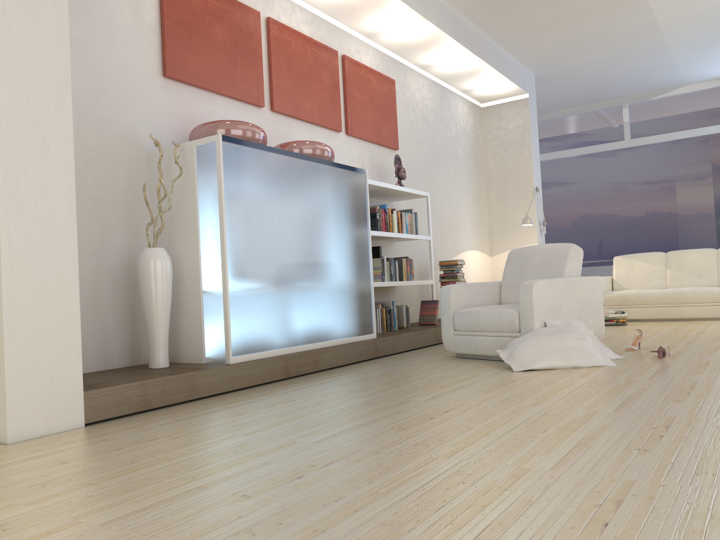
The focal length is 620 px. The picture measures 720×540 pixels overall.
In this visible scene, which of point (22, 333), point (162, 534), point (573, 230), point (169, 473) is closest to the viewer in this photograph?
point (162, 534)

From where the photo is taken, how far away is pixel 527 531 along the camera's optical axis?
142 cm

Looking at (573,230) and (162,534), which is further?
(573,230)

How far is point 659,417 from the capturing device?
97.6 inches

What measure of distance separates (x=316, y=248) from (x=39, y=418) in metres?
2.25

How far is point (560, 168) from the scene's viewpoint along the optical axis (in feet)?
51.2

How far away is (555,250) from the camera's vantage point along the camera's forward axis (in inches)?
191

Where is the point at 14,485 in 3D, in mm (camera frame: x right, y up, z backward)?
(-1111, -693, -2005)

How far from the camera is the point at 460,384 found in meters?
3.54

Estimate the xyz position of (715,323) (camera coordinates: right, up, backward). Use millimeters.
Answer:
(3833, -580, -6725)

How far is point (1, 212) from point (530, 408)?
244cm

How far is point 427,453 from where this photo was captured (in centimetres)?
212

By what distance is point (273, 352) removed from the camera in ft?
13.4

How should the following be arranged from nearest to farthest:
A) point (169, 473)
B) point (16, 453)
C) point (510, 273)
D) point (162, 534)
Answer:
1. point (162, 534)
2. point (169, 473)
3. point (16, 453)
4. point (510, 273)

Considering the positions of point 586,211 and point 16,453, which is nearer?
point 16,453

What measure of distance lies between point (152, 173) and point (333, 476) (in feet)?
9.35

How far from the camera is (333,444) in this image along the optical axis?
2315 mm

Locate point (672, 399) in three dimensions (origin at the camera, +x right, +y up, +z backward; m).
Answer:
(1.41, -0.58, -2.81)

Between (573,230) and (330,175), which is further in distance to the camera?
(573,230)

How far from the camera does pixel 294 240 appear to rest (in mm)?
4327

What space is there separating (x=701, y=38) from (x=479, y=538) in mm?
8644

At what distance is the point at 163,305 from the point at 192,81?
5.72 ft

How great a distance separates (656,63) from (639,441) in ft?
27.4
